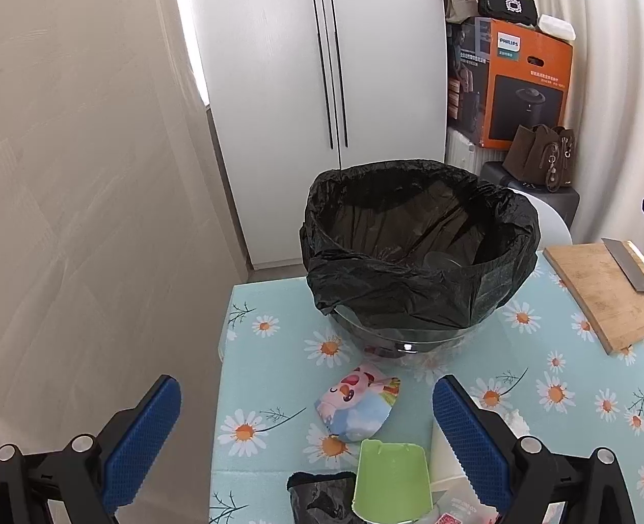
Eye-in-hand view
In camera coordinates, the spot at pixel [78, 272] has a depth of 15in.
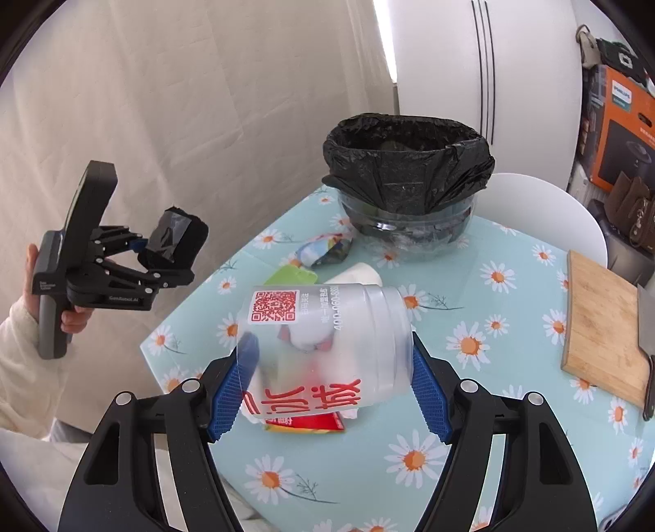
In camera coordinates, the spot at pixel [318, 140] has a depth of 32in.
